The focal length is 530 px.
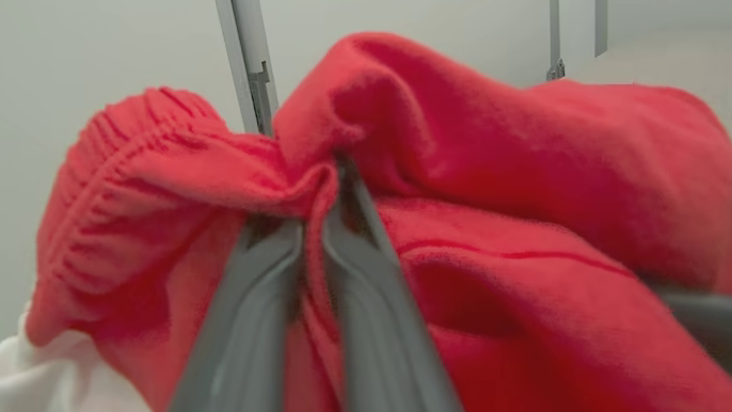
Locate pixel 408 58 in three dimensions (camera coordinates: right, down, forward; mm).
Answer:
(8, -28, 97)

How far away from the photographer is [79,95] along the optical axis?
58.7 centimetres

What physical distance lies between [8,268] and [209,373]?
2.142 feet

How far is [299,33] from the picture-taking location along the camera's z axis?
812 millimetres

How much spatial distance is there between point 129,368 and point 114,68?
1.951ft

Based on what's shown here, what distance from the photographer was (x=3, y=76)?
20.55 inches

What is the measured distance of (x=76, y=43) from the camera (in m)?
0.569

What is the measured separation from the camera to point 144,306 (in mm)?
112

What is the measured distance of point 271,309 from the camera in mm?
72

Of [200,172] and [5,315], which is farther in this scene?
[5,315]

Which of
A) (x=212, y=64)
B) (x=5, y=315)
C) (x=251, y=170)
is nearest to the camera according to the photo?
(x=251, y=170)

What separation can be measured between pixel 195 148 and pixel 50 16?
586 millimetres

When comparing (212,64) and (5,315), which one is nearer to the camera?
(5,315)

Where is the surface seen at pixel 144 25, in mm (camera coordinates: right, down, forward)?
(-283, -230, 623)

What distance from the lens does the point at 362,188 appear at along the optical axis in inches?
3.57

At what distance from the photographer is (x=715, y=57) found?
91.5 centimetres

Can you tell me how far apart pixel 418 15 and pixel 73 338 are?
3.330 feet

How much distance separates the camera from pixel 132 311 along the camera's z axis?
11.3 centimetres

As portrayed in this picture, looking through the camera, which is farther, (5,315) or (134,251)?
(5,315)

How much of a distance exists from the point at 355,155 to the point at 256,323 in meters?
0.040

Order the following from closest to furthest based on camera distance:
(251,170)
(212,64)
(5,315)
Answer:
1. (251,170)
2. (5,315)
3. (212,64)

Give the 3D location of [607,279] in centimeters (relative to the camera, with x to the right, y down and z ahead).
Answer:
(3.9, 1.1, 8.9)

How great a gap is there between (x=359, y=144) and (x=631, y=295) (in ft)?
0.165
